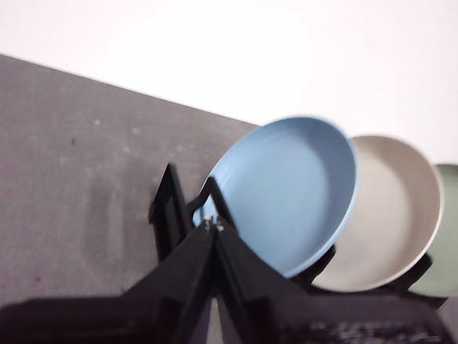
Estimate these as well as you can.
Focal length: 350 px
- Where does the blue plate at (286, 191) sit, left or right, with respect to the gripper?
- Right
- Tell me how much farther the gripper must advance to line up with the blue plate. Use metres.
- 0.246 meters
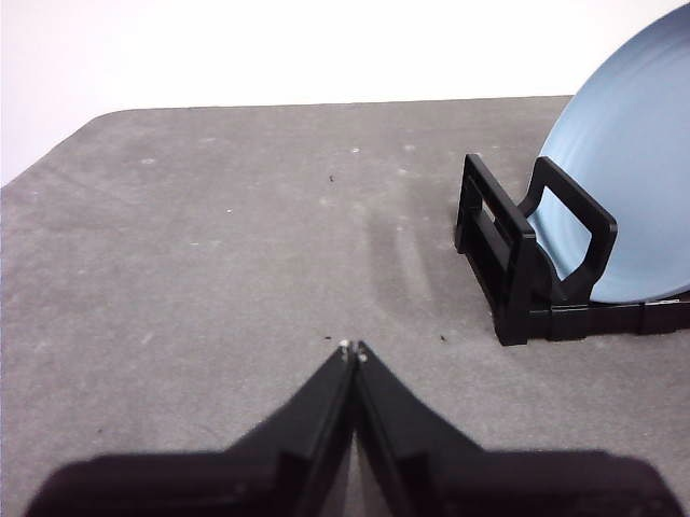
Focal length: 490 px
- Where does the rack at (519, 269) sit, left or right, with respect to the gripper?
- Right
- Tell me how much farther the gripper must advance to line up with the rack at (519, 269). Use metres.
- 0.142 meters
